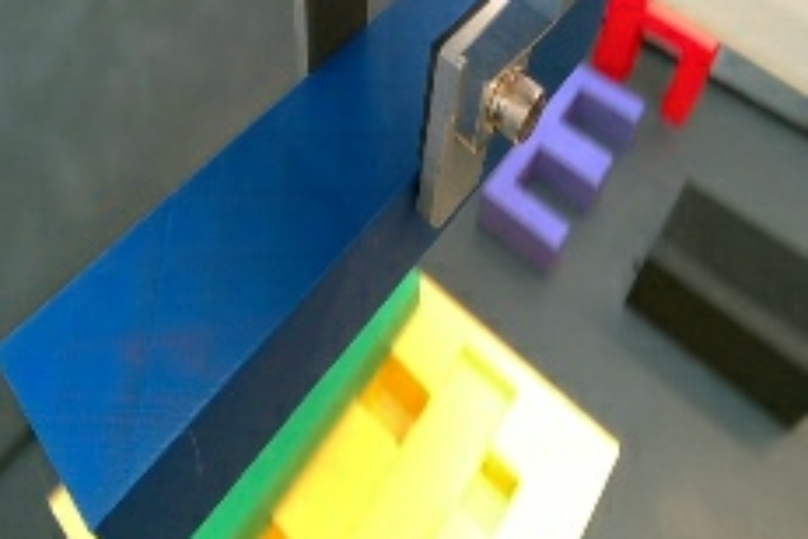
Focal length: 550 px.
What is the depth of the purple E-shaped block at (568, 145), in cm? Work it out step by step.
Physical span: about 15.5 cm
Opposite edges: (507, 243), (608, 83)
Span in the image = sqrt((608 - 507)^2 + (243 - 83)^2) = 189 px
Depth = focal length * physical span / span in the image = 550 * 15.5 / 189 = 45.1 cm
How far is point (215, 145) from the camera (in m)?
0.450
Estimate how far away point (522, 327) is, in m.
0.411
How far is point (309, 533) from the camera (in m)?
0.296
